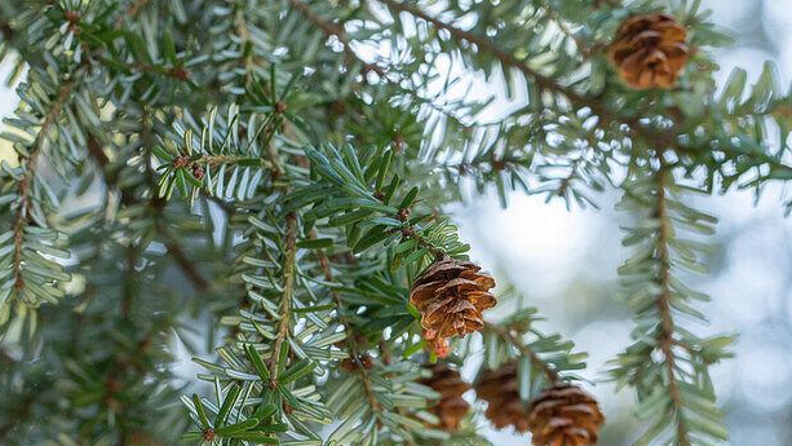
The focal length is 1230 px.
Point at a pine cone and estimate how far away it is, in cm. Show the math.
Pixel: (451, 301)
Opposite edges: (432, 347), (468, 263)
Span in the image = √((468 - 432)² + (347 - 263)²) = 91 px
True span ≈ 1.9 cm
Distance from the camera = focal length × true span / span in the image = 1230 × 1.9 / 91 = 25.7 cm
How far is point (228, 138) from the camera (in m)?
0.294
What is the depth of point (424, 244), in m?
0.261
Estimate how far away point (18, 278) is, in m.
0.301
